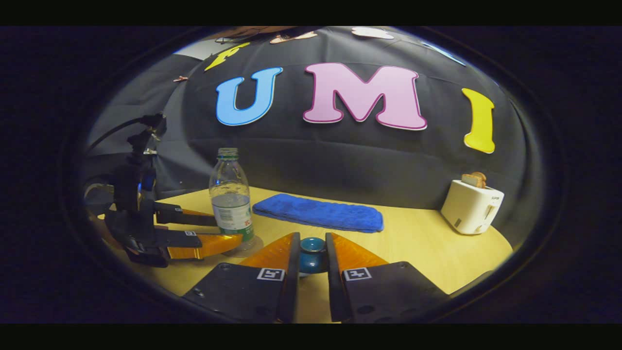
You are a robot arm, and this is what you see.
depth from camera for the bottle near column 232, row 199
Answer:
0.181 metres.
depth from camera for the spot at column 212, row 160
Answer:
0.620 metres.
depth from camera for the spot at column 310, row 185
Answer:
0.540 metres.
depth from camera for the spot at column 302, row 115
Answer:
0.423 metres.
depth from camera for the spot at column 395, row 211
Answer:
0.441 metres.
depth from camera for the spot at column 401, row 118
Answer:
0.335 metres.
